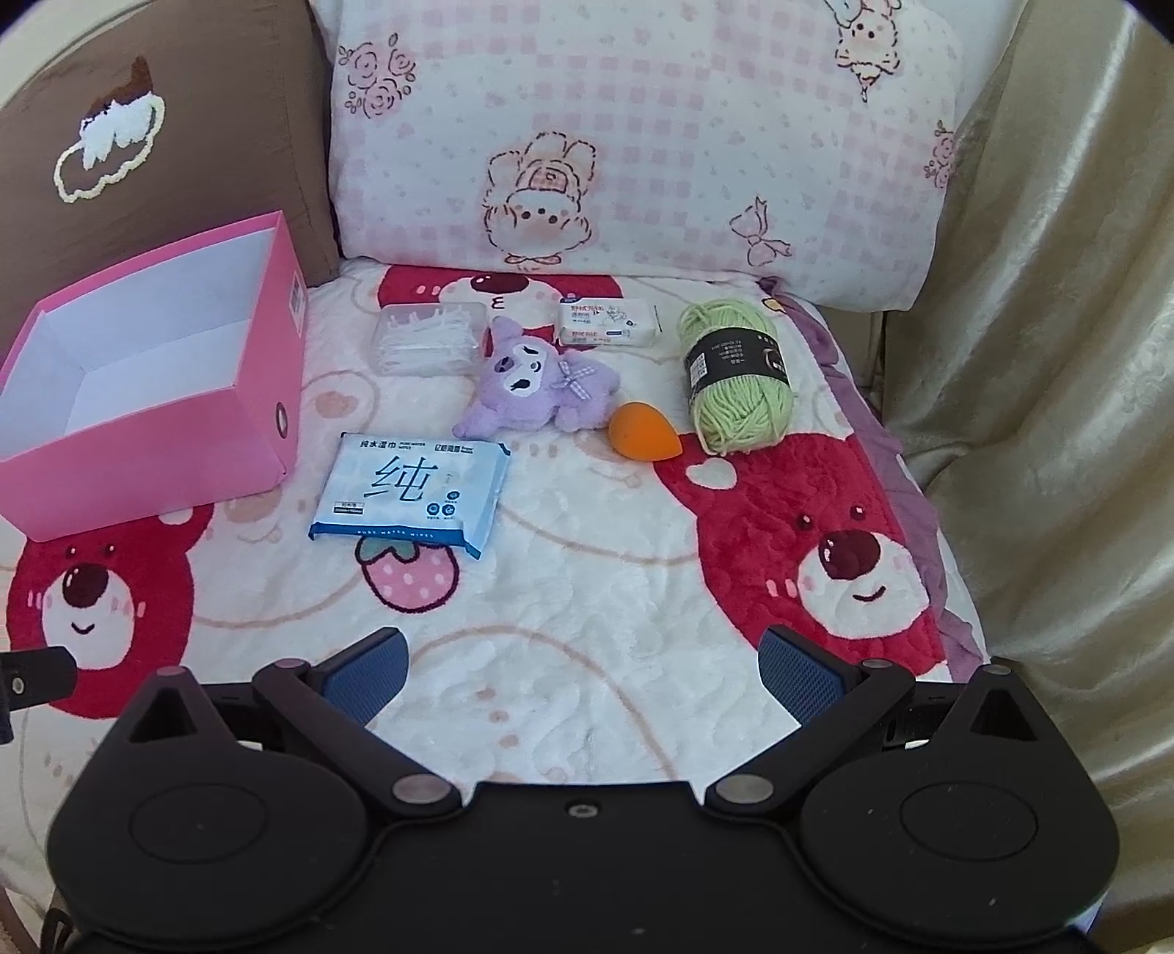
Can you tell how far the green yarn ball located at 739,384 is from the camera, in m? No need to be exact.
It's 0.36 metres away.
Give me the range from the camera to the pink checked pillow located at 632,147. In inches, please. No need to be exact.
Its depth is about 16 inches.
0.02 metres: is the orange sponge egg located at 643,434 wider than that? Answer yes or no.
yes
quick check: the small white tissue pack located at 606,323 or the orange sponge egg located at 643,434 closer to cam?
That would be the orange sponge egg.
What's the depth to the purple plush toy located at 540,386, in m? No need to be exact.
I'd say 0.38 metres.
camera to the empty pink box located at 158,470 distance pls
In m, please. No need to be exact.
Its depth is about 0.29 metres.
